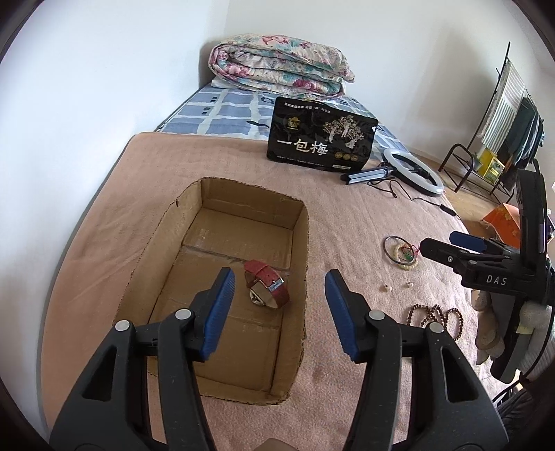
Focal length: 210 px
**The open cardboard box seen at (301, 239) is how far from the camera?**
11.0 in.

**What's the as-the-crow-flies distance from the open cardboard box seen at (301, 239) to the spot at pixel (191, 243)?**
6.0 in

**Which object lies further away from the lens, the spot at pixel (191, 243) or the red-strapped watch seen at (267, 285)?**
The spot at pixel (191, 243) sits farther back.

**What distance is the spot at pixel (307, 195) from the camera at?**
16.4 in or so.

